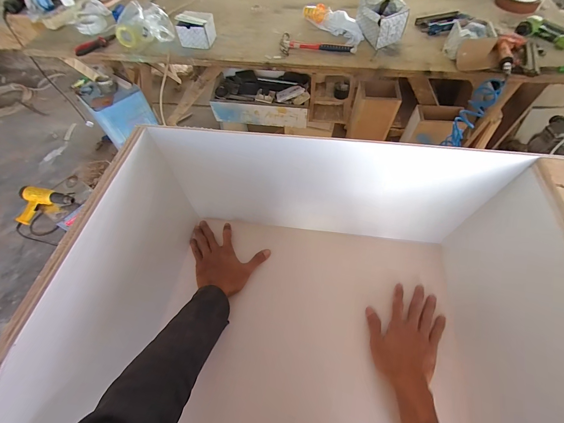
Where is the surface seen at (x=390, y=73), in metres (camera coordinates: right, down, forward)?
(0.430, -0.549, 1.030)

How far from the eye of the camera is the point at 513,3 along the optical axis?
1158 millimetres

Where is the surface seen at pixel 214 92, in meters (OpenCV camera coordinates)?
(-0.309, -0.543, 1.182)

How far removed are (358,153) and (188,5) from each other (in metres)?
1.288

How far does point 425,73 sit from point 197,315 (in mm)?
1151

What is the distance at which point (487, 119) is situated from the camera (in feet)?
4.260

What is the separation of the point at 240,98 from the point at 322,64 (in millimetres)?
390

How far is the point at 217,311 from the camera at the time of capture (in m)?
0.432

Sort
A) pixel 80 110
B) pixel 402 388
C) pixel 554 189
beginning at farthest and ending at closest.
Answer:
pixel 80 110 → pixel 402 388 → pixel 554 189

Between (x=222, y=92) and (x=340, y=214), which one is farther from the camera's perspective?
(x=222, y=92)

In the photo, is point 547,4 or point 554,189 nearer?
point 554,189

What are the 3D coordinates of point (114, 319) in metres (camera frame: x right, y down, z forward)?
(-0.239, 0.154, 0.369)

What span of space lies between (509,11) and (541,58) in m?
0.383

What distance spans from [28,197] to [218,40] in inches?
43.76

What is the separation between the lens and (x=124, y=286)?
38.9 centimetres

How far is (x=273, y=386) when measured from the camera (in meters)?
0.529

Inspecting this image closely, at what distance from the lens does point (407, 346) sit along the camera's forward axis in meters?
0.438

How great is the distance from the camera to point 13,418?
0.246 metres

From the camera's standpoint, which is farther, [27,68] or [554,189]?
[27,68]

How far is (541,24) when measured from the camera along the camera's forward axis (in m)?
1.021

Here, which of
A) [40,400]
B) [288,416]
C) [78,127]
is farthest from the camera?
[78,127]

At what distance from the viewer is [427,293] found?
51.1cm

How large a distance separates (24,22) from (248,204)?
1.582 m
